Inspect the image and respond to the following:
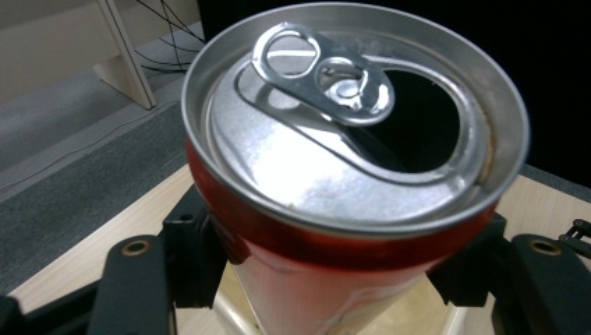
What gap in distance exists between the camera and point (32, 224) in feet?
3.795

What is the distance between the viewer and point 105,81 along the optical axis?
5.981ft

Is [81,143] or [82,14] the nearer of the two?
[82,14]

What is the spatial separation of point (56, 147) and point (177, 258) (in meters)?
1.777

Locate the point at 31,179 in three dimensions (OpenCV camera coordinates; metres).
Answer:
(-1.156, 0.050, 1.312)

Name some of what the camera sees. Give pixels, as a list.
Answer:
- can [349,182]

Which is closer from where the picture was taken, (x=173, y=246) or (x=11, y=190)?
(x=173, y=246)

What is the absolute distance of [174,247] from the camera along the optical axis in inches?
2.89

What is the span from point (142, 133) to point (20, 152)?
562mm

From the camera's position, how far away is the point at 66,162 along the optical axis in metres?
1.378

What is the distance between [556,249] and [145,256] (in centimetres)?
8.9

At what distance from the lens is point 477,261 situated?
2.91 inches

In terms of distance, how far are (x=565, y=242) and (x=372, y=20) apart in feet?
1.213

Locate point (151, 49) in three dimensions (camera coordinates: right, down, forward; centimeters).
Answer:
(-99.2, -81.3, 206.7)

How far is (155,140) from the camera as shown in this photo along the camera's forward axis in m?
1.468

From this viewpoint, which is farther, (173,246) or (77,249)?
(77,249)

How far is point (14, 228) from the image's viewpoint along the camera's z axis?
114.6cm

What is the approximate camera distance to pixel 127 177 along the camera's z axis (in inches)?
51.45
